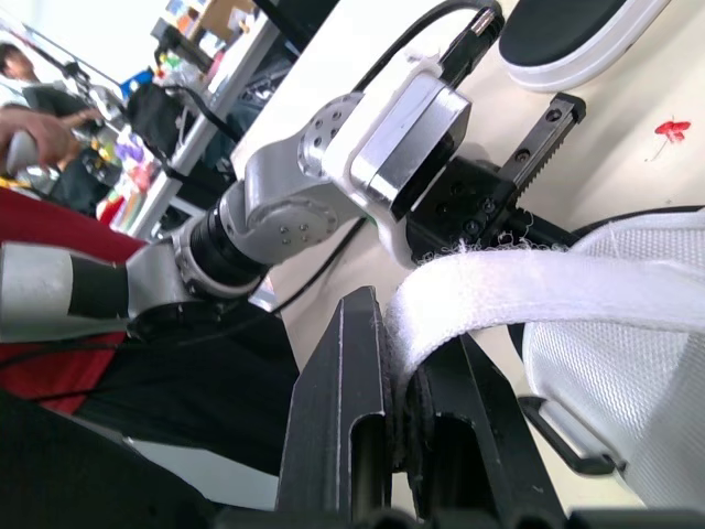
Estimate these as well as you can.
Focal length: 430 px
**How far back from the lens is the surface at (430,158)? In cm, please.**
13.5cm

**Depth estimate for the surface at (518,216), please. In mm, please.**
176mm

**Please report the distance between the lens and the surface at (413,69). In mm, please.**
128mm

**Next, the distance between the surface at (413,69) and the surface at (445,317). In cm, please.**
9.1cm

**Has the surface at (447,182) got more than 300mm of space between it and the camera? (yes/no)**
no

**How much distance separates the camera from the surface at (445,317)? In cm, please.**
6.7cm

